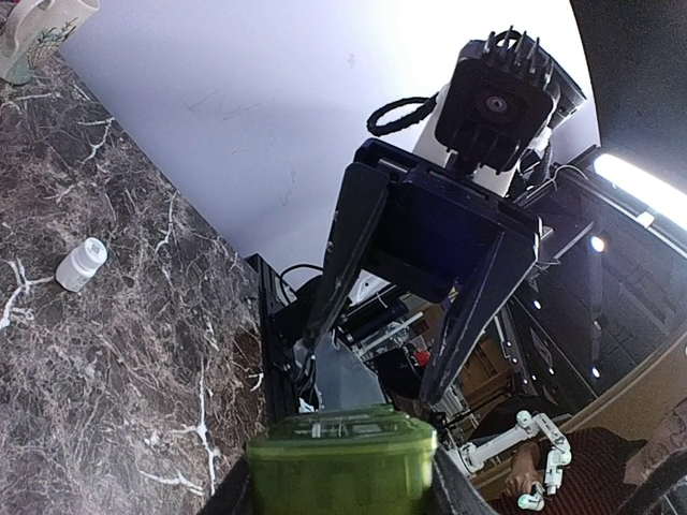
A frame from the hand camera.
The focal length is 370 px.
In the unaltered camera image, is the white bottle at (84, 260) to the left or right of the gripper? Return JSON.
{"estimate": "left"}
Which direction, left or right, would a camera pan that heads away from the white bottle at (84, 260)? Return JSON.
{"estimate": "right"}
